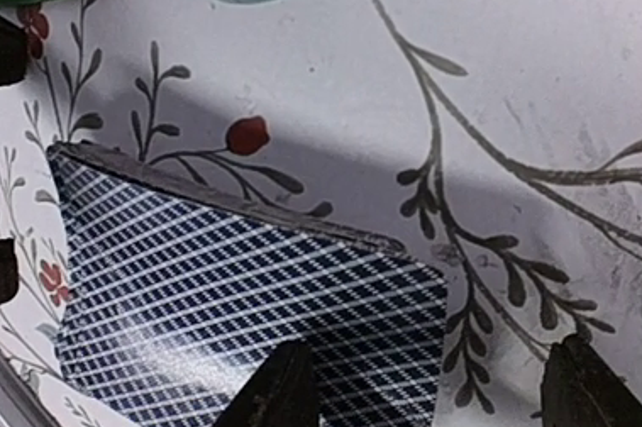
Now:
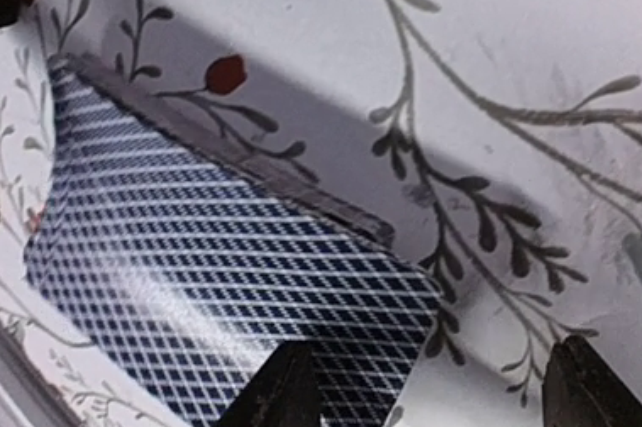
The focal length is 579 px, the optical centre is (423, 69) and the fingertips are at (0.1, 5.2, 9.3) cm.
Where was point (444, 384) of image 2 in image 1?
out of view
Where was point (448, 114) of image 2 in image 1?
[476, 175]
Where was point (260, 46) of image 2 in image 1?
[282, 108]
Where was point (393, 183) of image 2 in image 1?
[422, 243]
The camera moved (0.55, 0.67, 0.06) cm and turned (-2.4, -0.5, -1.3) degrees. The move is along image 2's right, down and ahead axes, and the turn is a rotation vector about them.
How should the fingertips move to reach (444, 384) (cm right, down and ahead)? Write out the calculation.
Match in image 1: out of view, so can't triangulate
Depth by eye ≈ 10.3 cm
Right of the camera ≈ 0.4 cm
Down from the camera ≈ 6.2 cm
From the fingertips = (right, down, depth) − fingertips = (0.4, 6.2, 10.3) − (0.1, 5.2, 9.3) = (0.3, 1.0, 1.0) cm
Between the fingers? maybe
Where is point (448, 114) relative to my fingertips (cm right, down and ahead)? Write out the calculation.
Match in image 1: (476, 175)
Lens distortion: small
With the camera's turn undone = (476, 175) rotated by (2.4, 0.5, 1.3) degrees = (479, 151)
Parallax in y = 151 − 114 = 37 px
Pixels from centre = 151 − 69 = 82 px
Depth = (focal length × move down − pixels from centre × move ahead) / parallax = (579 × 0.67 − 82 × 0.06) / 37 = (387.93 − 4.92) / 37 = 383.01 / 37 = 10.4 cm
Right of the camera = (x − centre x) × depth / focal length = (448 − 423) × 10.4 / 579 = 0.4 cm
Down from the camera = (y − centre y) × depth / focal length = (114 − 69) × 10.4 / 579 = 0.8 cm
From the fingertips = (right, down, depth) − fingertips = (0.4, 0.8, 10.4) − (0.1, 5.2, 9.3) = (0.3, -4.4, 1.1) cm
Between the fingers? no
